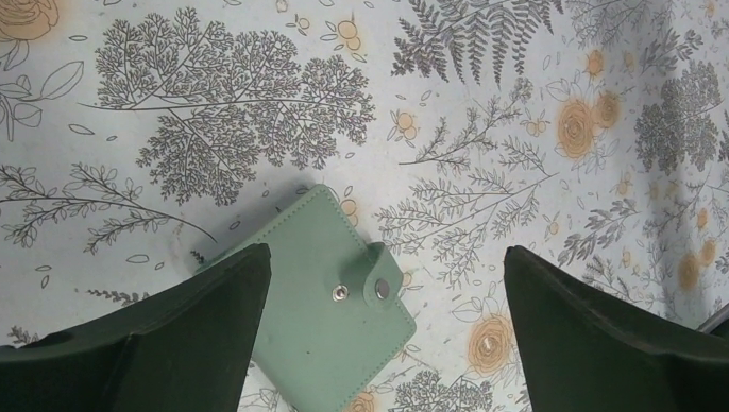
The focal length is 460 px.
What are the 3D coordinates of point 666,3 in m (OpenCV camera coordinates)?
(0.268, -0.180, 0.380)

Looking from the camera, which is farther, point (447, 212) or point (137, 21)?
point (447, 212)

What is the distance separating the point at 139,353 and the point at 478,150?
0.825 ft

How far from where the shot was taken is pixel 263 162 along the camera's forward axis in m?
0.231

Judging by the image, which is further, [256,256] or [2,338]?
[2,338]

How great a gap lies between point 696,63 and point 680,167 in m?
0.102

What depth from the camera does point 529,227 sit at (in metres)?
0.321

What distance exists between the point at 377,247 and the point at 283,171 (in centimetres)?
6.5

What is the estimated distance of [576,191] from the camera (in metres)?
0.342

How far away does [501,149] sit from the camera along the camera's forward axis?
30.3 cm

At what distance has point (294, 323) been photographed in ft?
0.745

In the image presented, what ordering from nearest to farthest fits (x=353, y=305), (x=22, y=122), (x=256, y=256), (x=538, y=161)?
(x=256, y=256) < (x=22, y=122) < (x=353, y=305) < (x=538, y=161)

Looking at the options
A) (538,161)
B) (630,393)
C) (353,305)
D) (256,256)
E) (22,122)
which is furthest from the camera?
(538,161)

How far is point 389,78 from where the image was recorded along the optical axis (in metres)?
0.259

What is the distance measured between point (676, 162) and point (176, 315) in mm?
459

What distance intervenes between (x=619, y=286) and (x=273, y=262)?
307 mm

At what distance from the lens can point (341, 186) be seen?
25.1 centimetres

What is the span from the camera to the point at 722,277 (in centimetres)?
46.1

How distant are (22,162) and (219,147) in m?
0.075

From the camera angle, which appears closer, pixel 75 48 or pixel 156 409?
pixel 156 409

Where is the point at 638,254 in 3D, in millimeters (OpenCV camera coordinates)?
(242, 43, 387)

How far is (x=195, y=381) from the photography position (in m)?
0.097

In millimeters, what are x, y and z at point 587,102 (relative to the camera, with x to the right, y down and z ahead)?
(173, -80, 340)
